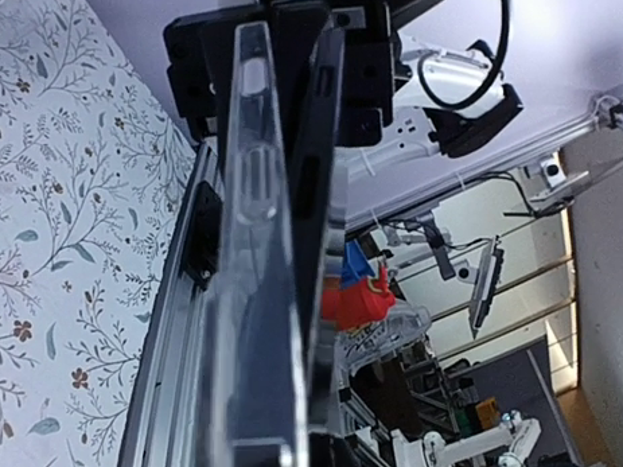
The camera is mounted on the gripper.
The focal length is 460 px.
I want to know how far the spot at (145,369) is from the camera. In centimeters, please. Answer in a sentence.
The spot at (145,369) lies at roughly 40.5 centimeters from the camera.
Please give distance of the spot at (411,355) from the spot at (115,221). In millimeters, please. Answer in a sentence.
The direct distance between the spot at (411,355) and the spot at (115,221) works out to 4235 millimeters.
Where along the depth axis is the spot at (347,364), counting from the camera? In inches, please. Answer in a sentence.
The camera is separated from the spot at (347,364) by 37.5 inches.
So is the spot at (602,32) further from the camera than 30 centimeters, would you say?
yep
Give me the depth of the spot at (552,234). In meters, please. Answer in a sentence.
The spot at (552,234) sits 4.820 meters from the camera.
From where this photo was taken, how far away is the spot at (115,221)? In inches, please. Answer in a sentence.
The camera is separated from the spot at (115,221) by 17.8 inches.
